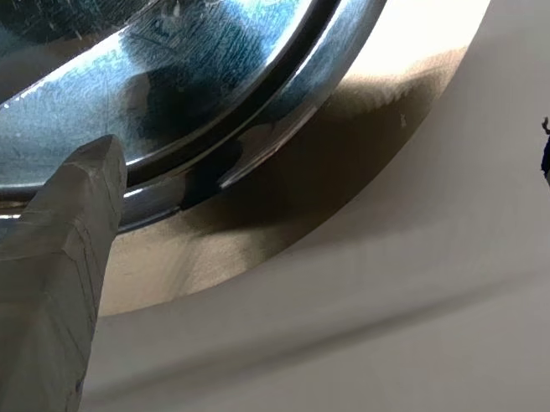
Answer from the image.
Prompt: Find the distance between pixel (355, 22) and the camera.
Response: Approximately 16.2 cm.

Prompt: pixel (20, 191) further from lens than pixel (497, 182)
(yes/no)
Response: No.

Prompt: Work out how far pixel (57, 282) is from the camera's viewpoint.
Response: Approximately 8.5 cm.

